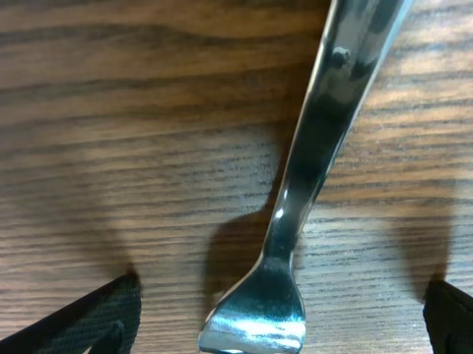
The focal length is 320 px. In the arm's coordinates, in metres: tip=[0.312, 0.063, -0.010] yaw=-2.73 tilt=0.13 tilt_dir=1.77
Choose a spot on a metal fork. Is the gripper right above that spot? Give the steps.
Metal fork: pixel (256, 320)
Where the gripper would land: (281, 290)
Gap right in the picture ≈ -0.005 m
Gap up in the picture ≈ 0.006 m (as if seen from straight overhead; perspective puts the point's pixel below the landing spot)
Picture right, in the arm's axes = (cos(yaw), sin(yaw)) = (cos(-2.73), sin(-2.73)) = (-0.916, -0.400)
Picture up, in the arm's axes = (-sin(yaw), cos(yaw)) = (0.400, -0.916)
Move = gap right × picture right + gap up × picture up = -0.005 × (-0.916, -0.400) + 0.006 × (0.400, -0.916) = (0.007, -0.003) m
Goal = tip + move = (0.312, 0.063) + (0.007, -0.003) = (0.319, 0.060) m
Length of the move = √(0.007² + (-0.003)²) = 0.008 m
Lined up (within 0.02 m)? 0.008 < 0.02, so yes
